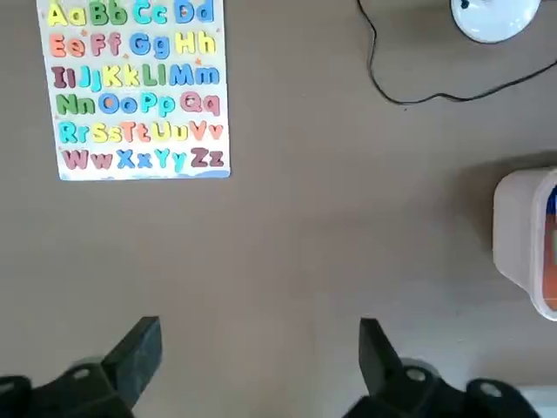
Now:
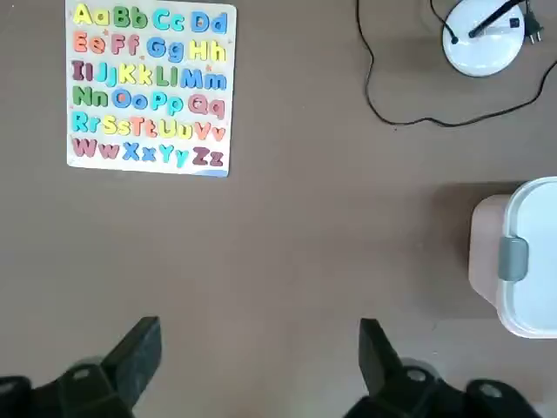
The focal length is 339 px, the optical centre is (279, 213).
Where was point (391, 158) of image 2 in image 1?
[402, 141]
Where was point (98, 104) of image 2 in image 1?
[85, 111]
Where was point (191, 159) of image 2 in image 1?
[190, 162]
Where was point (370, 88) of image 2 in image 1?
[374, 67]
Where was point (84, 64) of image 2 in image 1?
[65, 69]
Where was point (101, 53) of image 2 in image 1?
[81, 56]
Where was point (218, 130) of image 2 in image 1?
[214, 127]
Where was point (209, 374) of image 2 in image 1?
[230, 380]
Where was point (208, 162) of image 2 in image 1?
[208, 163]
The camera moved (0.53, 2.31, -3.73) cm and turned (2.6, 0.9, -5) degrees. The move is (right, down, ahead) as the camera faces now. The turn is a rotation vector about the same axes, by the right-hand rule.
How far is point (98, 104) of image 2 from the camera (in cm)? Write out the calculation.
Same point in image 1: (85, 111)
Lens distortion: small
Without the rotation = (85, 111) rotated by (-2.6, -0.9, 5) degrees = (90, 110)
Disparity in x = 90 - 98 = -8 px, too small to triangulate
Depth ≈ 61.3 cm
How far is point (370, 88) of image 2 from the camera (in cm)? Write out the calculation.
Same point in image 1: (374, 67)
Lens distortion: small
Without the rotation = (374, 67) rotated by (-2.6, -0.9, 5) degrees = (378, 94)
Disparity in x = 378 - 370 = 8 px, too small to triangulate
Depth ≈ 61.1 cm
